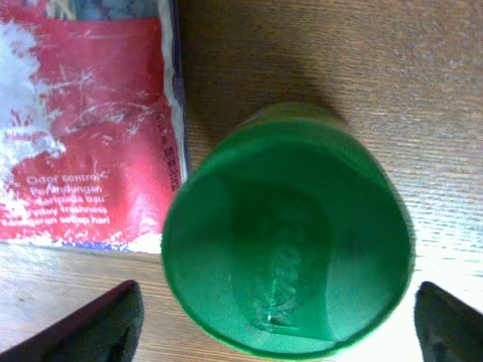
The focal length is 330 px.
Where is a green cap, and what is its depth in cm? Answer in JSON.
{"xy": [288, 255], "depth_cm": 7.9}
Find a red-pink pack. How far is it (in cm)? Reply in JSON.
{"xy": [66, 120], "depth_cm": 10.1}
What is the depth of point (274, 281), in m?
0.081
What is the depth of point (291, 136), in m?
0.071
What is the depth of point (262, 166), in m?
0.074
